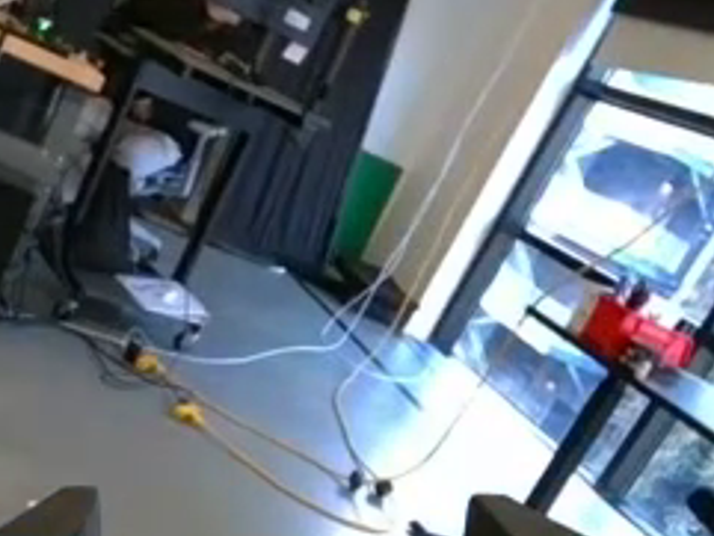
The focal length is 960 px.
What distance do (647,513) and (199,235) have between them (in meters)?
2.09

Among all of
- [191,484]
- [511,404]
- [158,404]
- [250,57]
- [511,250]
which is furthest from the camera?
[511,250]

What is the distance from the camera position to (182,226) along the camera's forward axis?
392.2 centimetres

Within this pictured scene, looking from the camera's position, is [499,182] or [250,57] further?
[499,182]

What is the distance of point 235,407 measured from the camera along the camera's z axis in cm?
321.2

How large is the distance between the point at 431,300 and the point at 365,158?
84.7cm

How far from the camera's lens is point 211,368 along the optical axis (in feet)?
11.30

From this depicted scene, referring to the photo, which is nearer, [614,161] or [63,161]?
[63,161]

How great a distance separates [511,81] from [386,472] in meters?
2.72

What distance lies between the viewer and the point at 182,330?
3.35 metres

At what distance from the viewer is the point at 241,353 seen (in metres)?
3.79

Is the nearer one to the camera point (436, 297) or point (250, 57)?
point (250, 57)

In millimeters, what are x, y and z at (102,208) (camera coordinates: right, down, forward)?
(-904, -212, 3335)

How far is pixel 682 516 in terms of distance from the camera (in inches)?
150.96

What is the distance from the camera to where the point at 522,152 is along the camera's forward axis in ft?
17.56

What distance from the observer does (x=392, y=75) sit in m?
5.25

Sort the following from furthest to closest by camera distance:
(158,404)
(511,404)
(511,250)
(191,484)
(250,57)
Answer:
(511,250) > (511,404) > (250,57) > (158,404) > (191,484)

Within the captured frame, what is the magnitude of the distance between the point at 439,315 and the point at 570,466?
2357 millimetres

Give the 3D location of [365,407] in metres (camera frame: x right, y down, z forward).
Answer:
(0.025, 0.569, 3.933)

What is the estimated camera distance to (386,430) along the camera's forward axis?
3773 millimetres

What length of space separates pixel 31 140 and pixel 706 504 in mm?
2241

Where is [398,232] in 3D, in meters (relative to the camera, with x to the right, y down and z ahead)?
(0.204, -0.187, 5.492)

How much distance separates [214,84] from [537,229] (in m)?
2.56
